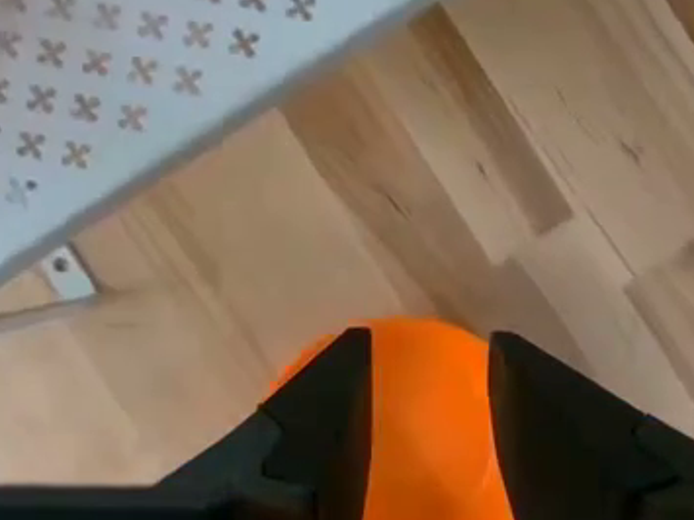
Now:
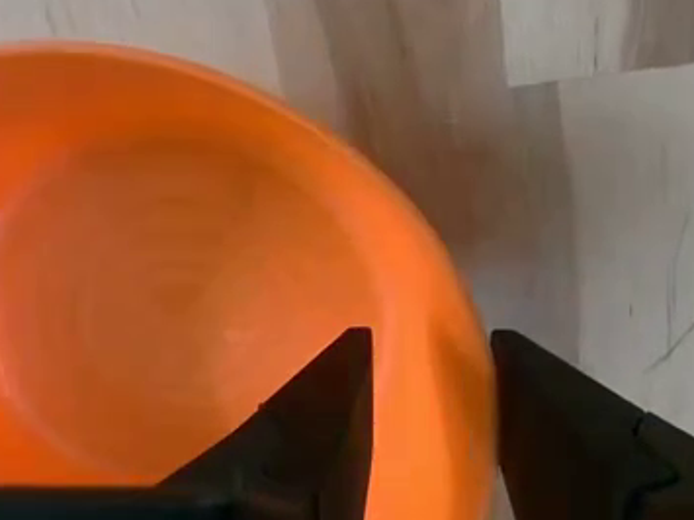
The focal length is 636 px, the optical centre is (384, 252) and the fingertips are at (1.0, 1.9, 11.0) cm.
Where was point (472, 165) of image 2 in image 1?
[496, 306]
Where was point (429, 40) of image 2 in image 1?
[450, 259]
